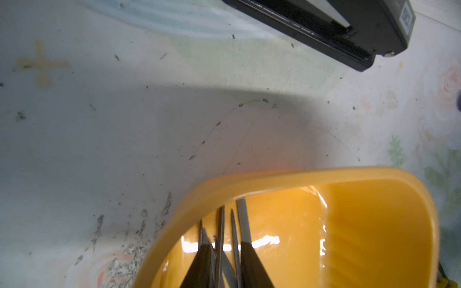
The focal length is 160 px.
Give the up/down error between the gripper's forward axis and the black stapler at (349, 30), measured in the wrist camera view. (in cm) Use a full sentence.

Looking through the wrist camera, the vertical separation between the gripper's forward line and the black stapler at (349, 30) is 11.0 cm up.

How far should I advance the hand so its fingertips are level with the black stapler at (349, 30), in cm? Use a full sentence.

The along-axis distance from the fingertips to the black stapler at (349, 30) works out to 8.1 cm.

lateral offset of the black stapler at (349, 30) from the gripper fingers, in cm? Use a full sentence.

Centering the tool tip on the black stapler at (349, 30) calls for a sideways translation of 9.0 cm to the right.

